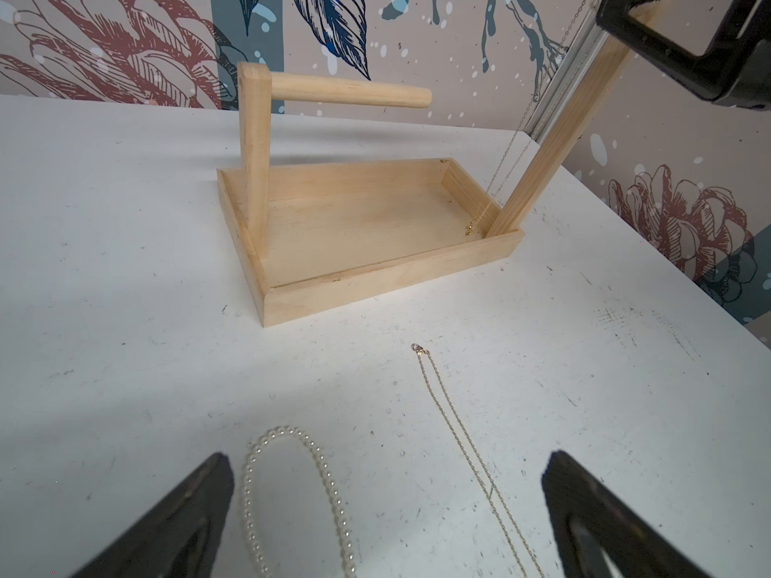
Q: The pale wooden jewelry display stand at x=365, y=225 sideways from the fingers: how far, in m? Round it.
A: Roughly 0.02m left for the pale wooden jewelry display stand at x=365, y=225.
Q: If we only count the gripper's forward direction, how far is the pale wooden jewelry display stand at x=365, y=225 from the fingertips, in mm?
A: Close to 292mm.
